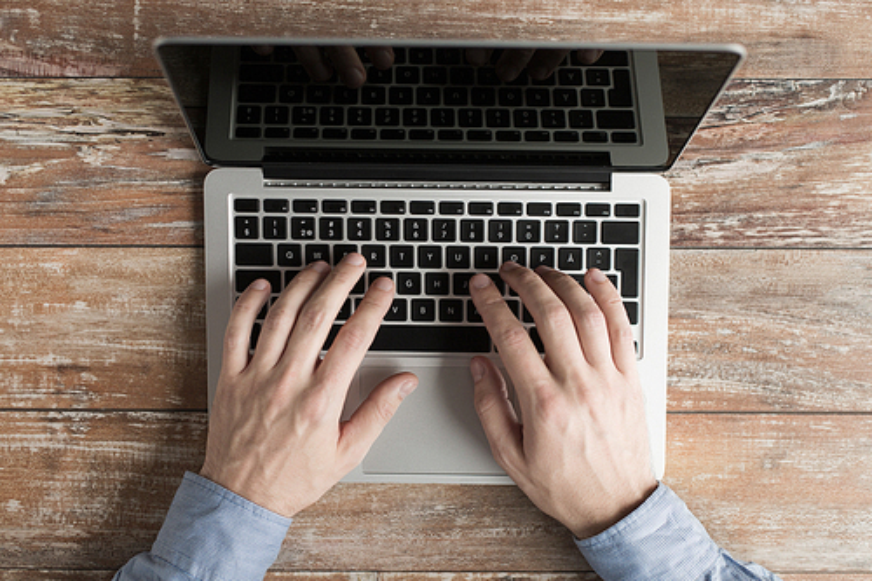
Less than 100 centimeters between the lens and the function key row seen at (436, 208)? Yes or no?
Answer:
Yes.
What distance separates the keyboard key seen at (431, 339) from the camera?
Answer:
About 46.1 centimeters.
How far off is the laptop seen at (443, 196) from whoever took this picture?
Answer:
About 46.3 centimeters.
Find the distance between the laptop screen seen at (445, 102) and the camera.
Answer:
About 41.8 centimeters.
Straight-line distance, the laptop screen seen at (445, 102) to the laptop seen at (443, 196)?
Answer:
About 6.8 centimeters.
